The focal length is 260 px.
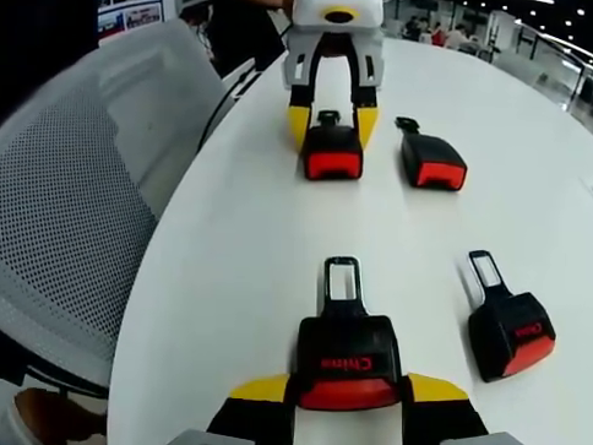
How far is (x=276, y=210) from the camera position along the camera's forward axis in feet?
0.696

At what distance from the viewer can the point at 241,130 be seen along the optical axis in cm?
31.9

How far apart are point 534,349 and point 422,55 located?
986mm

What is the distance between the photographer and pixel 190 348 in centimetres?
14.0

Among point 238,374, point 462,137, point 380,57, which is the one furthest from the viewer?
point 462,137

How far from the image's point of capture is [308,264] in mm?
175

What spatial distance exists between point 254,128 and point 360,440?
33.5 centimetres

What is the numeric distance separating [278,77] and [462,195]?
436mm

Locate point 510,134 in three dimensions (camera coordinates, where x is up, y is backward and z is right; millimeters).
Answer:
(164, -309, 348)

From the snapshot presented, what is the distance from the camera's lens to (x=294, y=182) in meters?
0.235

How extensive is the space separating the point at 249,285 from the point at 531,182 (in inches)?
13.42

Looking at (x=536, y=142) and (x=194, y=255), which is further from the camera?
(x=536, y=142)

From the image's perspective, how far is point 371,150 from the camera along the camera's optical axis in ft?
0.868

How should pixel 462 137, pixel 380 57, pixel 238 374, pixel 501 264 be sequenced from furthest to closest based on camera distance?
pixel 462 137 > pixel 380 57 > pixel 501 264 > pixel 238 374

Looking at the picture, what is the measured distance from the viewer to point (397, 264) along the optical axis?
168mm

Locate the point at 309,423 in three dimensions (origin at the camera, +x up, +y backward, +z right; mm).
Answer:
(-105, -107, 2)

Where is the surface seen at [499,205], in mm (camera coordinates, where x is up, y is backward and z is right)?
(23, -199, 197)

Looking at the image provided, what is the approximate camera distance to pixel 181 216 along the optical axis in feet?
0.721

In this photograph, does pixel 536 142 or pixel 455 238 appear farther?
pixel 536 142

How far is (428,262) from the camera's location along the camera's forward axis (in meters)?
0.166

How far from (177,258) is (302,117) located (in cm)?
17.4

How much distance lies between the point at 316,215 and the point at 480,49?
5.529m
